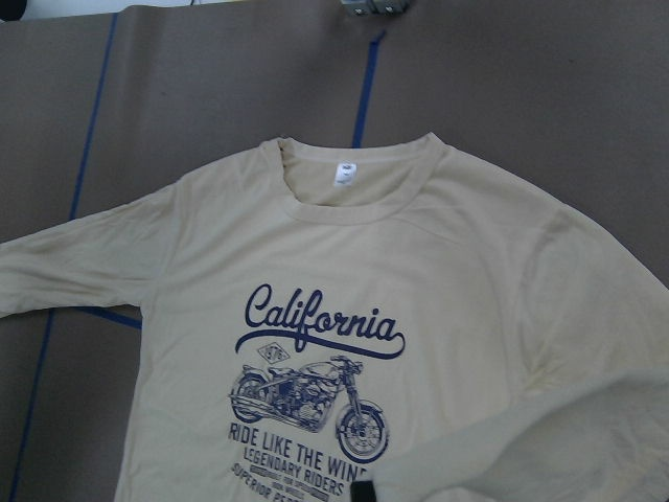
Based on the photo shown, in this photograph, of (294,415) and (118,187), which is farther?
(118,187)

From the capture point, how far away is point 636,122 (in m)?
0.405

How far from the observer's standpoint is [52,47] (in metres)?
0.767

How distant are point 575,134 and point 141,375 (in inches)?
21.19

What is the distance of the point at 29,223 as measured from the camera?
726mm

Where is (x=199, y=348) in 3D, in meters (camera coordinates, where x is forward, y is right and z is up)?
(0.556, -0.157, -0.114)

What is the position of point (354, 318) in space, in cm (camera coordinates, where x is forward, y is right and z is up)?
(48.0, 1.9, -6.9)

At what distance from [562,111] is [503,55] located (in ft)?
0.262

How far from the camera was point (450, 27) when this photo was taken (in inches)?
19.06

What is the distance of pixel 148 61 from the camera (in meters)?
0.667

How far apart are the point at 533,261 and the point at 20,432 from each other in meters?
0.700

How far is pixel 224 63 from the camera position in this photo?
607 mm

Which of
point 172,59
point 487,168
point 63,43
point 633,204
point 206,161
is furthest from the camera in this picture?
point 63,43

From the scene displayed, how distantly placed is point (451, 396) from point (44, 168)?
0.670m

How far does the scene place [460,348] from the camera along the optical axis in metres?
0.434

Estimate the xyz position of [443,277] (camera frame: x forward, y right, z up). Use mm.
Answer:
(451, 101, -26)

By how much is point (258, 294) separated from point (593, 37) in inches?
16.05

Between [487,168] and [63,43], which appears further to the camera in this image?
[63,43]

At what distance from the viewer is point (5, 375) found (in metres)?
0.697

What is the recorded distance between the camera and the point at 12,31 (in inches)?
32.47

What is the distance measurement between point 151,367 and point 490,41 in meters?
0.520

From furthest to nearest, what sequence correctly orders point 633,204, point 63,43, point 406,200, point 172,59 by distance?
point 63,43, point 172,59, point 406,200, point 633,204

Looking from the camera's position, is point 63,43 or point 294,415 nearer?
point 294,415
